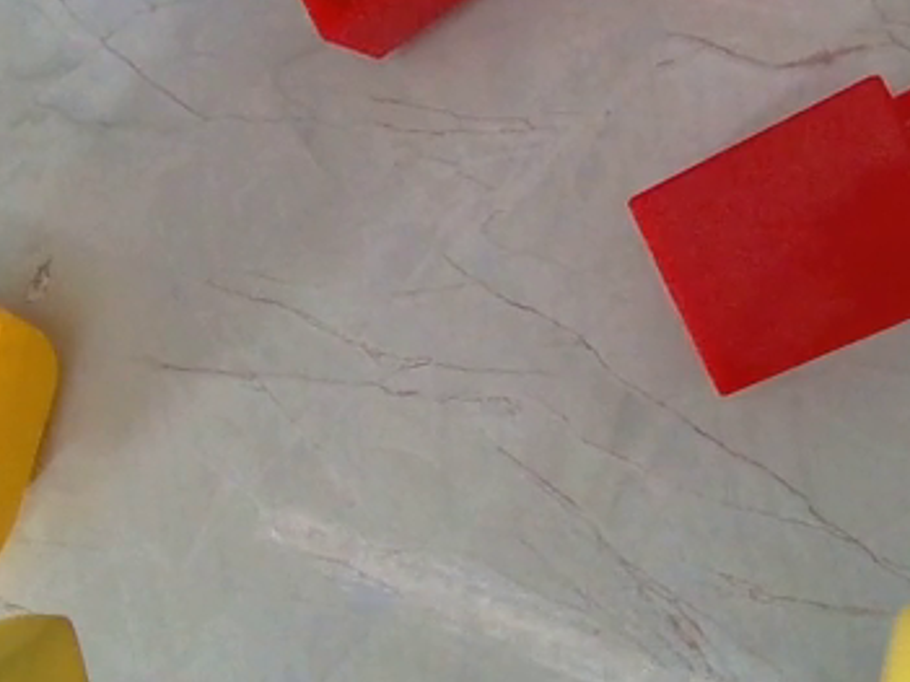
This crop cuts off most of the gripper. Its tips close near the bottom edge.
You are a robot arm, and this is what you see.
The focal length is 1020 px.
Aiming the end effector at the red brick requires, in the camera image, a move up.
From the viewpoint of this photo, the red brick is 14 centimetres away.
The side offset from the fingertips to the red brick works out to 5 centimetres right.
